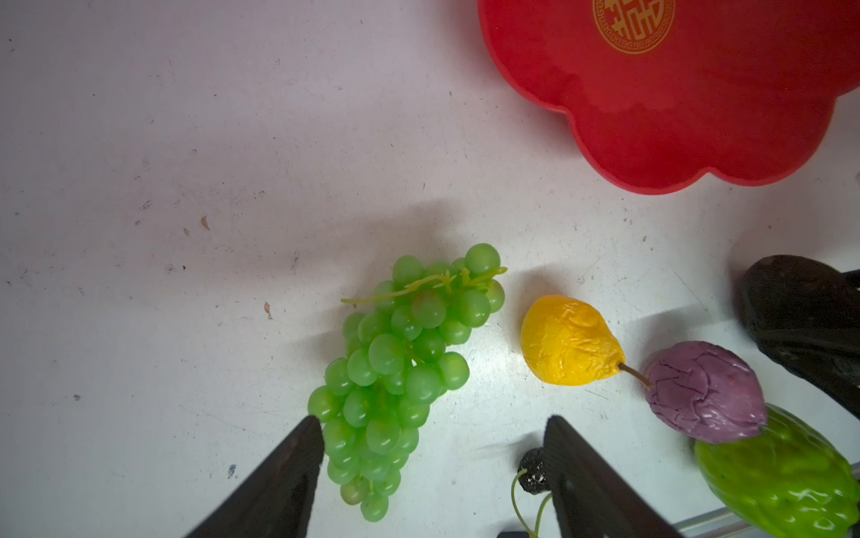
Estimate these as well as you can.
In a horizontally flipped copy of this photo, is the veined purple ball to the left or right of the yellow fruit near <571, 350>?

left

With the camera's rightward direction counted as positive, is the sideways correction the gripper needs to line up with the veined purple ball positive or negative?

positive

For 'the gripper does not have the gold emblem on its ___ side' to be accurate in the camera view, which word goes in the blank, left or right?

left

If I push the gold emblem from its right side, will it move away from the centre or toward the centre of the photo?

toward the centre

